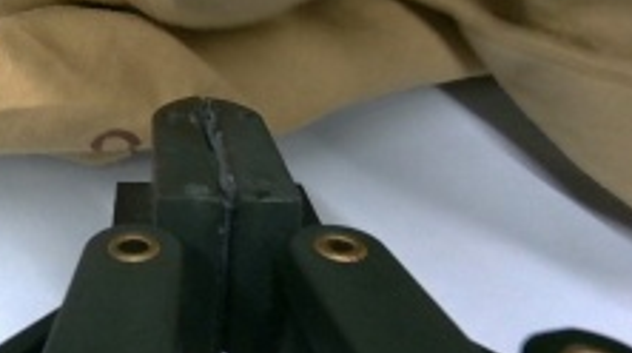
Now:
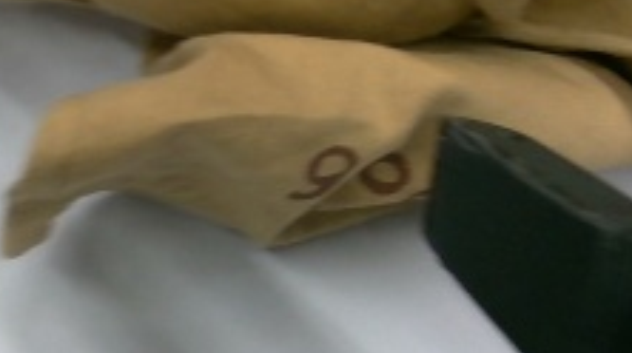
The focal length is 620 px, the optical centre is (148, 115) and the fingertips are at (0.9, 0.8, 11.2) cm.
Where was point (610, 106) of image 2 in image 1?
[415, 40]
